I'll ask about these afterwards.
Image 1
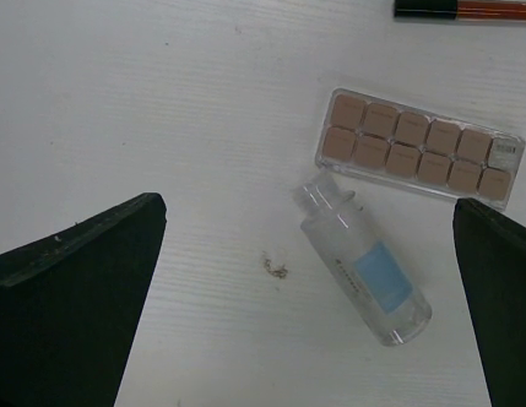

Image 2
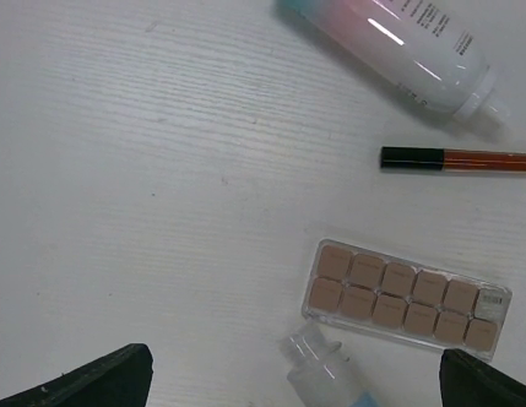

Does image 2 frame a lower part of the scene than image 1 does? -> no
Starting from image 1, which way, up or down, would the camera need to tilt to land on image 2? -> up
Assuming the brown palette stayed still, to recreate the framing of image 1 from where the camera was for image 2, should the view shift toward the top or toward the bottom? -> toward the bottom
